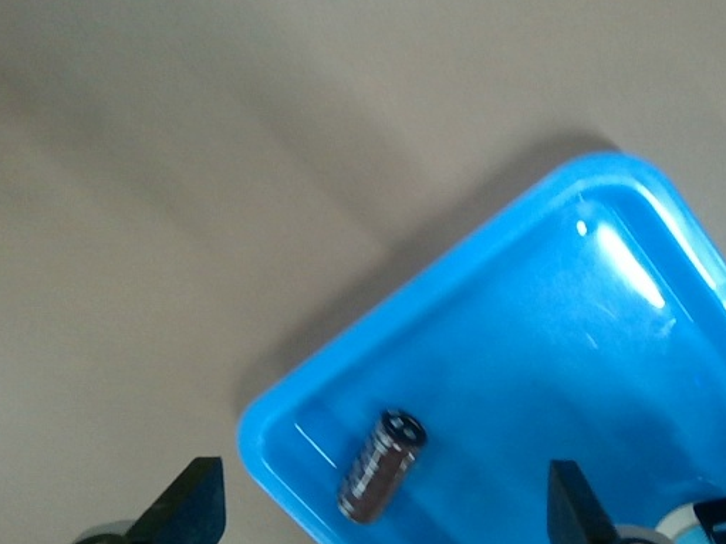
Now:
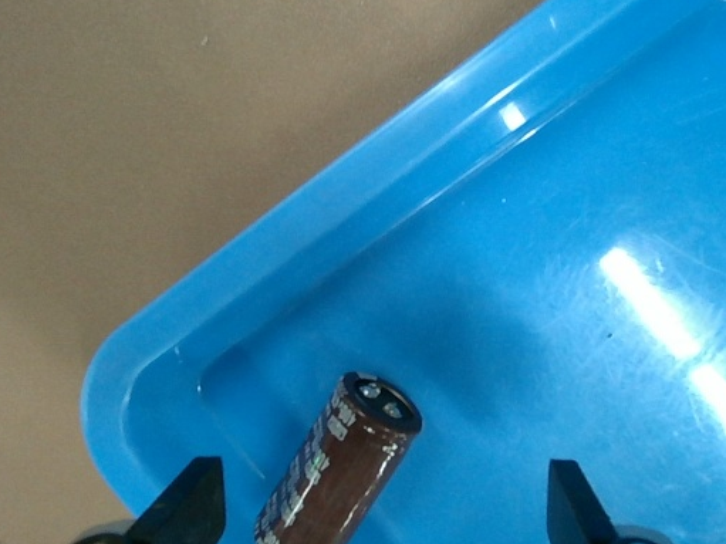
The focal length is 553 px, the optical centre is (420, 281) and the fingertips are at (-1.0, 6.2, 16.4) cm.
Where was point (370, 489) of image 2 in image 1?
[400, 476]
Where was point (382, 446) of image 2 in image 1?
[405, 455]
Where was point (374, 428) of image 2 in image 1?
[400, 446]
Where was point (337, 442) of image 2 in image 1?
[380, 454]
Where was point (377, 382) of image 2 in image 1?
[400, 416]
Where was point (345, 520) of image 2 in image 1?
[387, 493]
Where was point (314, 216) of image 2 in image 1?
[361, 341]
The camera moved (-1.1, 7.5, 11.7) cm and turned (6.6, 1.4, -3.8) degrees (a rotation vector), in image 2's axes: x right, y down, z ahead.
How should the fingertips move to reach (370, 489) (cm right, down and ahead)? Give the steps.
Match in image 1: (400, 476)
Lens distortion: small
Corrected for the turn = (400, 476) rotated by (-6.6, -1.4, 3.8) degrees = (369, 549)
Parallax in y = 549 − 489 = 60 px
Pixels from centre = 549 − 281 = 268 px
Depth = (focal length × move down − pixels from centre × move ahead) ÷ parallax = (553 × 7.5 − 268 × 11.7) ÷ 60 = (4147.5 − 3135.6) ÷ 60 = 1011.9 ÷ 60 = 16.9 cm
Right of the camera = (x − centre x) × depth ÷ focal length = (370 − 420) × 16.9 ÷ 553 = -1.5 cm
Down from the camera = (y − centre y) × depth ÷ focal length = (489 − 281) × 16.9 ÷ 553 = 6.4 cm
Offset = (right, down, depth) − fingertips = (-1.5, 6.4, 16.9) − (-1.0, 6.2, 16.4) = (-0.5, 0.2, 0.5) cm
Would closing now pinch that exact spot? yes
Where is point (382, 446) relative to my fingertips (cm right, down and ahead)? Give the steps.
Match in image 1: (405, 455)
Lens distortion: small
Corrected for the turn = (405, 455) rotated by (-6.6, -1.4, 3.8) degrees = (376, 526)
Parallax in y = 526 − 446 = 80 px
Pixels from centre = 526 − 281 = 245 px
Depth = (focal length × move down − pixels from centre × move ahead) ÷ parallax = (553 × 7.5 − 245 × 11.7) ÷ 80 = (4147.5 − 2866.5) ÷ 80 = 1281 ÷ 80 = 16.0 cm
Right of the camera = (x − centre x) × depth ÷ focal length = (382 − 420) × 16.0 ÷ 553 = -1.1 cm
Down from the camera = (y − centre y) × depth ÷ focal length = (446 − 281) × 16.0 ÷ 553 = 4.8 cm
Offset = (right, down, depth) − fingertips = (-1.1, 4.8, 16.0) − (-1.0, 6.2, 16.4) = (-0.1, -1.4, -0.4) cm
Would closing now pinch that exact spot? maybe
